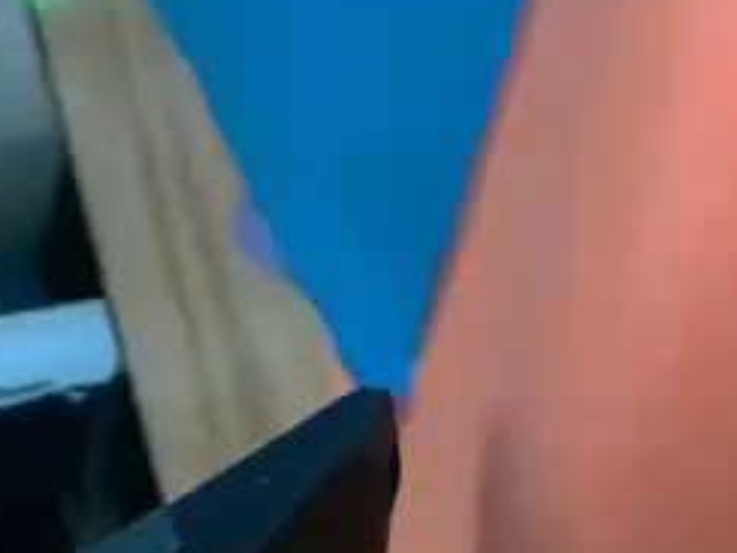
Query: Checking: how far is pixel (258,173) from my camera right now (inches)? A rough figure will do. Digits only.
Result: 12
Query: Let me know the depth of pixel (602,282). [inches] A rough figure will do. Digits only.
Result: 3
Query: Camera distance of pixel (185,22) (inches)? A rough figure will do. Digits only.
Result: 13
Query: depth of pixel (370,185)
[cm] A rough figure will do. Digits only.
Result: 24
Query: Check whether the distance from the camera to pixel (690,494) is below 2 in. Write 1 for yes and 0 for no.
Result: 0
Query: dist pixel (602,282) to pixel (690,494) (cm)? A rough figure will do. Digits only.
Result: 2
